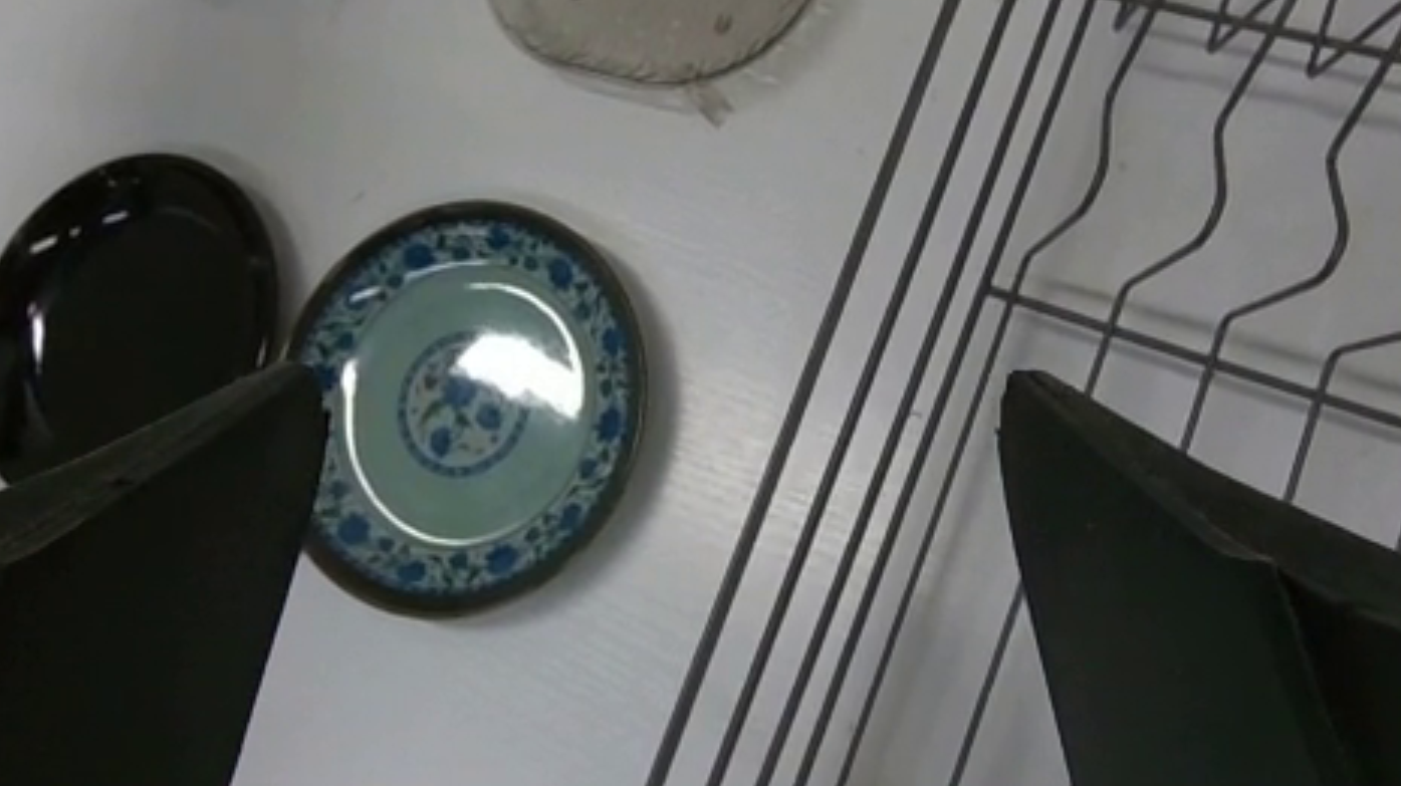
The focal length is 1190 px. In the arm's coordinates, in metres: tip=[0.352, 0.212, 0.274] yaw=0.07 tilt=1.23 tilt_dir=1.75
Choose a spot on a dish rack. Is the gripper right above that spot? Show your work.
Dish rack: at (1260, 155)
Where the gripper would land: (927, 558)
Error right in the image ≈ 0.115 m
Error up in the image ≈ 0.124 m
Image right, in the arm's axes = (cos(yaw), sin(yaw)) = (cos(0.07), sin(0.07)) = (0.998, 0.070)
Image up, in the arm's axes = (-sin(yaw), cos(yaw)) = (-0.070, 0.998)
Move = error right · image right + error up · image up = 0.115 · (0.998, 0.070) + 0.124 · (-0.070, 0.998) = (0.106, 0.132) m
Target = tip + move = (0.352, 0.212) + (0.106, 0.132) = (0.458, 0.344) m
Length of the move = √(0.106² + 0.132²) = 0.169 m
Lined up (within 0.02 m)? 0.169 ≥ 0.02, so no
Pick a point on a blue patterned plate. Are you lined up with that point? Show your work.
Blue patterned plate: at (471, 344)
Where the gripper would land: (927, 558)
Error right in the image ≈ -0.165 m
Error up in the image ≈ 0.081 m
Image right, in the arm's axes = (cos(yaw), sin(yaw)) = (cos(0.07), sin(0.07)) = (0.998, 0.070)
Image up, in the arm's axes = (-sin(yaw), cos(yaw)) = (-0.070, 0.998)
Move = error right · image right + error up · image up = -0.165 · (0.998, 0.070) + 0.081 · (-0.070, 0.998) = (-0.170, 0.069) m
Target = tip + move = (0.352, 0.212) + (-0.170, 0.069) = (0.182, 0.281) m
Length of the move = √((-0.170)² + 0.069²) = 0.183 m
Lined up (within 0.02 m)? 0.183 ≥ 0.02, so no
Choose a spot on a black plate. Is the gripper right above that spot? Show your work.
Black plate: at (128, 305)
Where the gripper would land: (927, 558)
Error right in the image ≈ -0.326 m
Error up in the image ≈ 0.107 m
Image right, in the arm's axes = (cos(yaw), sin(yaw)) = (cos(0.07), sin(0.07)) = (0.998, 0.070)
Image up, in the arm's axes = (-sin(yaw), cos(yaw)) = (-0.070, 0.998)
Move = error right · image right + error up · image up = -0.326 · (0.998, 0.070) + 0.107 · (-0.070, 0.998) = (-0.333, 0.084) m
Target = tip + move = (0.352, 0.212) + (-0.333, 0.084) = (0.019, 0.296) m
Length of the move = √((-0.333)² + 0.084²) = 0.343 m
Lined up (within 0.02 m)? 0.343 ≥ 0.02, so no
